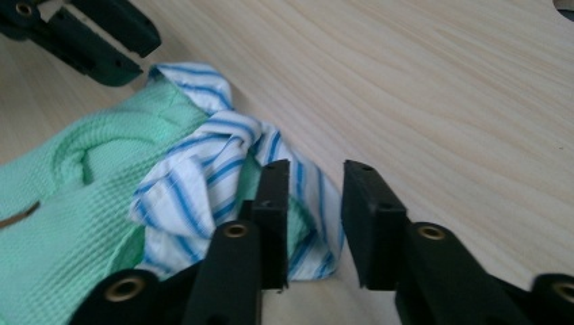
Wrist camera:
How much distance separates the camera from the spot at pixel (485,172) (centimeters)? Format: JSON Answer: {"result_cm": 15}
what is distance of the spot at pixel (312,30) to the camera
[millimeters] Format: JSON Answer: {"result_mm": 209}
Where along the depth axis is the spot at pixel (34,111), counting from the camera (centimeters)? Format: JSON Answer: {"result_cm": 19}
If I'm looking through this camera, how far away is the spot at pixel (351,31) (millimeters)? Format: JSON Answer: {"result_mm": 207}
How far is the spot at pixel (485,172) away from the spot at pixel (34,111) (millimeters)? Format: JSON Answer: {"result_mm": 271}
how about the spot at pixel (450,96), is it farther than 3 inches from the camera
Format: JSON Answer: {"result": true}
